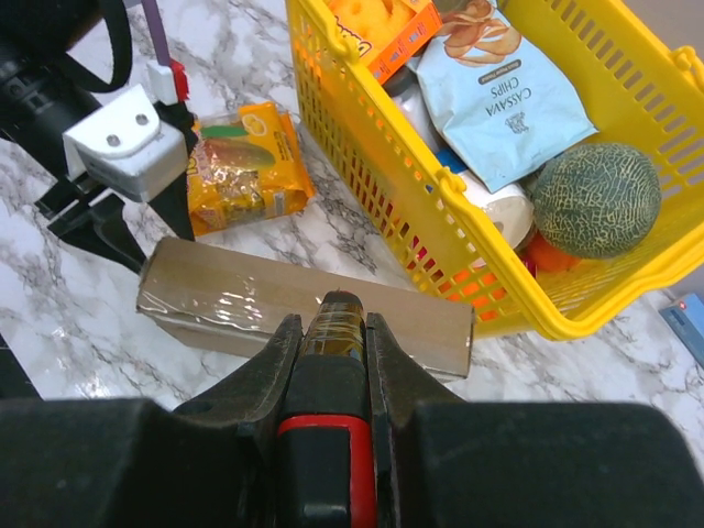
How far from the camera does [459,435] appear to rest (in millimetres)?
40

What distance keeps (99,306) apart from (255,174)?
0.234m

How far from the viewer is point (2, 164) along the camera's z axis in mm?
531

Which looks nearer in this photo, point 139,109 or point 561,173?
point 139,109

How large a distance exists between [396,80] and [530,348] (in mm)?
367

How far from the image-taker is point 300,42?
46.4 cm

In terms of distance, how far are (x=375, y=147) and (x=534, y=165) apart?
7.38 inches

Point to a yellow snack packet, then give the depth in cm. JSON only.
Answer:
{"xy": [237, 165], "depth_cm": 49.7}

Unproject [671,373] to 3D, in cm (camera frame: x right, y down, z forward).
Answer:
(42.4, 14.4, 57.2)

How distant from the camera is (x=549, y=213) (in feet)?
1.431

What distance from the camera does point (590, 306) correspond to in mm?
323

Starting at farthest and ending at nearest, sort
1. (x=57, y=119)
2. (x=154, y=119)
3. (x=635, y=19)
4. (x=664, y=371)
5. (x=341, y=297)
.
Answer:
(x=664, y=371)
(x=635, y=19)
(x=57, y=119)
(x=154, y=119)
(x=341, y=297)

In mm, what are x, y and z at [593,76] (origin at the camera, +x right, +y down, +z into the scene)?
(279, -222, 499)

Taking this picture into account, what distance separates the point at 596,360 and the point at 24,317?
2.273ft

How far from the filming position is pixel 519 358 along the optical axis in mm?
546

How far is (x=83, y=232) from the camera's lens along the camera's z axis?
12.33 inches

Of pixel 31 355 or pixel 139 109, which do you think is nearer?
pixel 139 109

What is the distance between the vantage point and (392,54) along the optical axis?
0.453m
